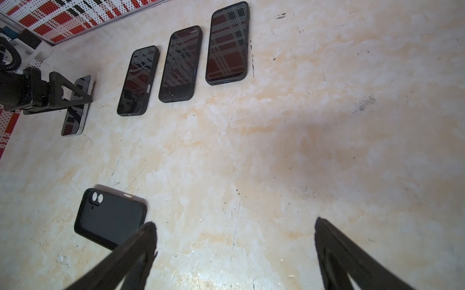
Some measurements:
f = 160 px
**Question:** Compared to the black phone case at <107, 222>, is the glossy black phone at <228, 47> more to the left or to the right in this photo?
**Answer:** Right.

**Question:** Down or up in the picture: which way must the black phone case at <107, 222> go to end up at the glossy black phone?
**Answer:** Up.

